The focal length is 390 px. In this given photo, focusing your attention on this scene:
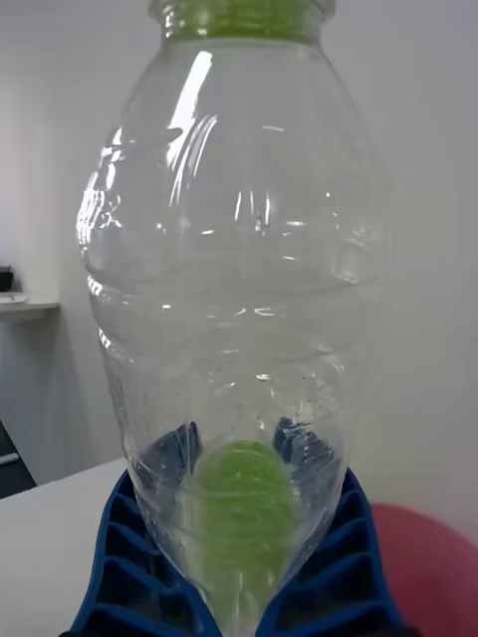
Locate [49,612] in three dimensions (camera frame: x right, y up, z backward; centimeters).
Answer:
(-24.8, -38.9, -51.6)

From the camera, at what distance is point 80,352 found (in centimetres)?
127.9

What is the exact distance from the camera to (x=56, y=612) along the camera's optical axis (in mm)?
516

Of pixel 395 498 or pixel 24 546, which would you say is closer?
pixel 395 498

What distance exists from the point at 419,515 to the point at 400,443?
0.11m

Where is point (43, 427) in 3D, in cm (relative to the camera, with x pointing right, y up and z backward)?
(-84.2, -46.6, -170.7)

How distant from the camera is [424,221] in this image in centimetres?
43.4

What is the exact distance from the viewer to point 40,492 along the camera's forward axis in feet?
2.58

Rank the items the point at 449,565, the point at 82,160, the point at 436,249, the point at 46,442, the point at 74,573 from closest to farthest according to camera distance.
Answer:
the point at 449,565 < the point at 436,249 < the point at 74,573 < the point at 82,160 < the point at 46,442

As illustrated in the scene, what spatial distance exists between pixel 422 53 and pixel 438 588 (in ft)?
1.77

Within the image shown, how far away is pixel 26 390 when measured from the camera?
1866 millimetres

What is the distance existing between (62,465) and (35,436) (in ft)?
1.28

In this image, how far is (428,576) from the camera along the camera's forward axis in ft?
1.19

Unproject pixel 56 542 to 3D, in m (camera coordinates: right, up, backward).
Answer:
(-0.298, -0.369, -0.644)

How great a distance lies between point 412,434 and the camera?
46.2 centimetres

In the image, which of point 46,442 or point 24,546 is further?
point 46,442

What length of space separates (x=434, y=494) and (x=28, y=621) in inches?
21.20

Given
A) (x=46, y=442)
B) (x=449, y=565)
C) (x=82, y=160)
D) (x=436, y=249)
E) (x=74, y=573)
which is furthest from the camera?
(x=46, y=442)

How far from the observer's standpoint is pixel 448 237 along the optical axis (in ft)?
1.37

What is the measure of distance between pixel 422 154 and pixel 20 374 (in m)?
2.01

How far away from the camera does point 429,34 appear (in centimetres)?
40.9

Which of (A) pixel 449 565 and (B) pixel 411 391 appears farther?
(B) pixel 411 391

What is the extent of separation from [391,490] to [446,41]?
0.51m
